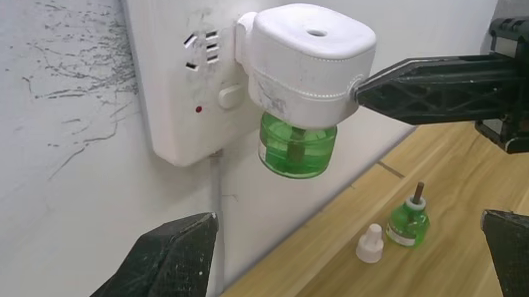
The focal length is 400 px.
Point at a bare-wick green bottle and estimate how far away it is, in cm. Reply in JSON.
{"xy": [407, 227], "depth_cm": 43.1}
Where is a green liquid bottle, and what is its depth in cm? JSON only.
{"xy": [294, 152], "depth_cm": 21.3}
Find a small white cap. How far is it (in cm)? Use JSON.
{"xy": [370, 245], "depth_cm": 41.0}
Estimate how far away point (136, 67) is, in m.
0.192
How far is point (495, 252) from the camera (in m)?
0.100
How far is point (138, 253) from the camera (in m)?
0.073
